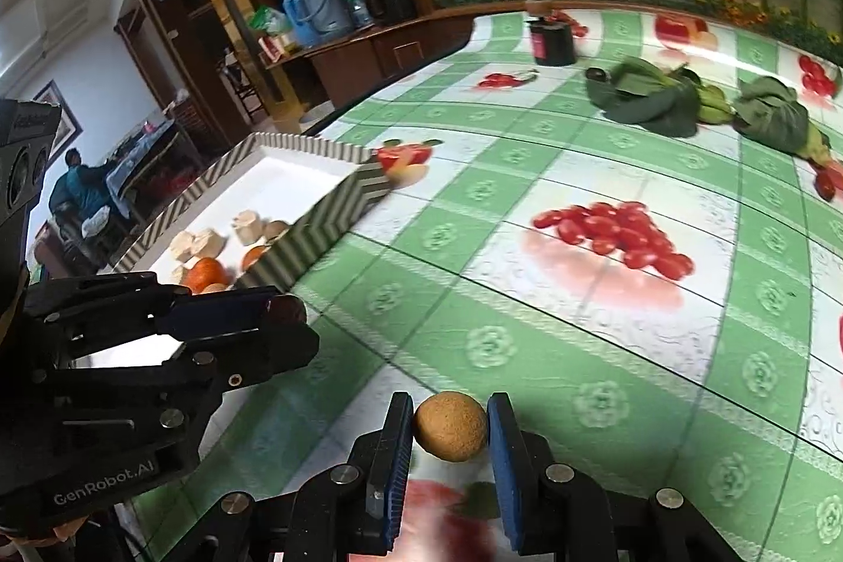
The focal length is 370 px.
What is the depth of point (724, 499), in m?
0.10
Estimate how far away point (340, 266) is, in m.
0.23
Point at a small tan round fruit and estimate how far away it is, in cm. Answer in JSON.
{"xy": [448, 419], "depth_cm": 10.9}
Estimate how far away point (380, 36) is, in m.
1.11
